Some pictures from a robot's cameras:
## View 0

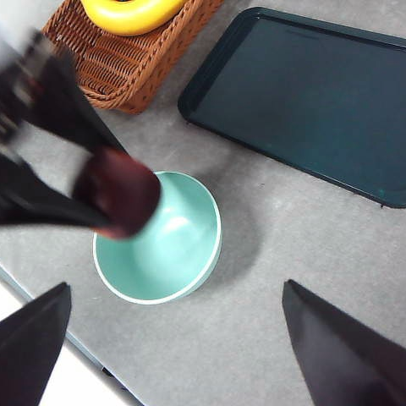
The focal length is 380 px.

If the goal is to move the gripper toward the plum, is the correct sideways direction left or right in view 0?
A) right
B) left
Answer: B) left
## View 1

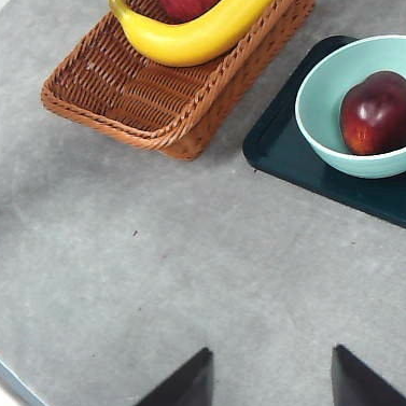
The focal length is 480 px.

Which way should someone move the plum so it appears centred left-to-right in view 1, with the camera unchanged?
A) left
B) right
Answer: A) left
